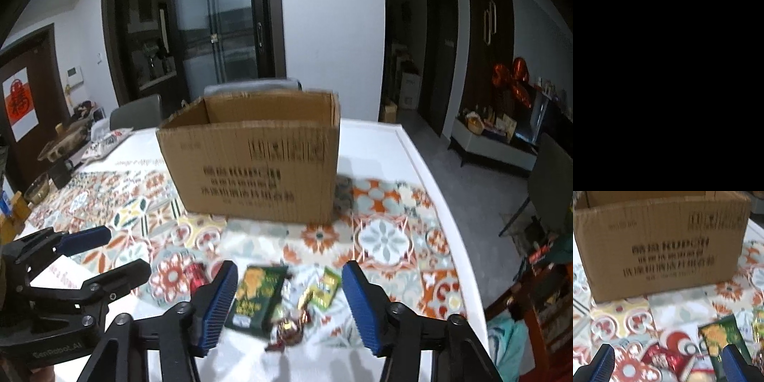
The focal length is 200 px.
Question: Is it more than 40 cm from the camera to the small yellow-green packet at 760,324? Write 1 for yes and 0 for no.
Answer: 0

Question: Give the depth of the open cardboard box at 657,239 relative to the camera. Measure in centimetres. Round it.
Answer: 24 cm

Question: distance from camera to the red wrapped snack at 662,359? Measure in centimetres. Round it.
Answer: 21 cm

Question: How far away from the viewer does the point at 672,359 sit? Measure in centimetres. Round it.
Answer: 20 cm

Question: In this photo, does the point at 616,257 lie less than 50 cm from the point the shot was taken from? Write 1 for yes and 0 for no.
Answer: 1

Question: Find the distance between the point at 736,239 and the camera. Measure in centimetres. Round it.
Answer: 27 cm

